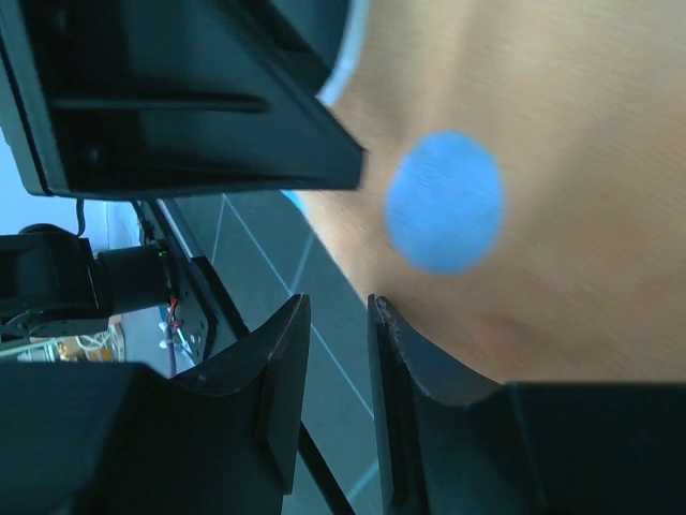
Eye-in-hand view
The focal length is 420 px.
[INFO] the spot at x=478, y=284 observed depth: 5.4in
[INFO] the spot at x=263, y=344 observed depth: 3.8in
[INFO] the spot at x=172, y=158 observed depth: 4.7in
